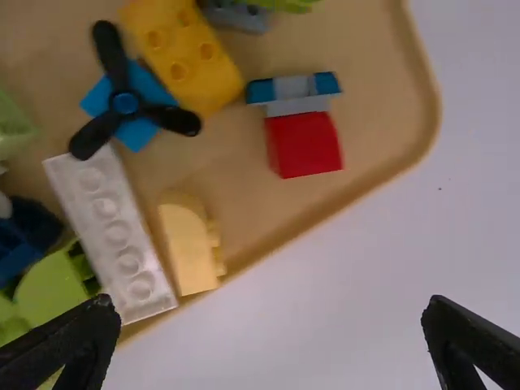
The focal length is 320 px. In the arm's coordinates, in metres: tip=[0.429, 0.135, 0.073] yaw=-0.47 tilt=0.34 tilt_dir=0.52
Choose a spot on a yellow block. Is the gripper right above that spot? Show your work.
Yellow block: pixel (175, 41)
Spot straight below the gripper: (236, 228)
Gap right in the picture ≈ -0.027 m
Gap up in the picture ≈ 0.096 m
Picture right, in the arm's axes = (cos(yaw), sin(yaw)) = (cos(-0.47), sin(-0.47)) = (0.892, -0.453)
Picture up, in the arm's axes = (-sin(yaw), cos(yaw)) = (0.453, 0.892)
Move = gap right × picture right + gap up × picture up = -0.027 × (0.892, -0.453) + 0.096 × (0.453, 0.892) = (0.019, 0.098) m
Target = tip + move = (0.429, 0.135) + (0.019, 0.098) = (0.448, 0.233) m
Length of the move = √(0.019² + 0.098²) = 0.100 m
Lined up (within 0.02 m)? 0.100 ≥ 0.02, so no
